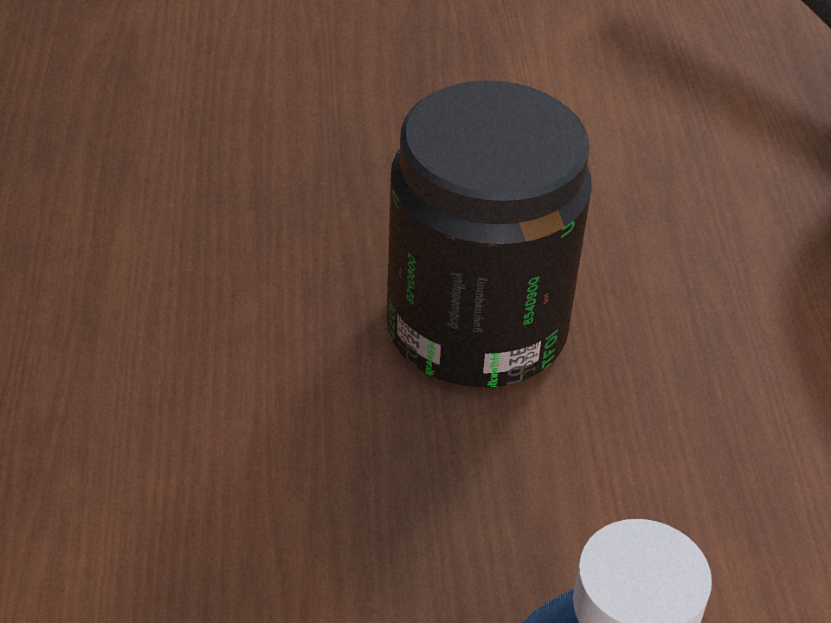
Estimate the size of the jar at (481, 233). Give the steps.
Real span ~ 12.0 cm
Edge pixels: (458, 383), (506, 82)
Apparent span = sqrt((506 - 458)**2 + (383 - 82)**2) = 305 px
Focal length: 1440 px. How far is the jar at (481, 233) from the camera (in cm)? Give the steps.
Depth = focal length * real span / apparent span = 1440 * 12.0 / 305 = 56.7 cm
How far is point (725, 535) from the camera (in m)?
0.534
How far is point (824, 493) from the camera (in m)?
0.550
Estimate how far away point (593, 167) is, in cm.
68.2
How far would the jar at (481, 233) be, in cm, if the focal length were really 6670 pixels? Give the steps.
Depth = focal length * real span / apparent span = 6670 * 12.0 / 305 = 262.4 cm
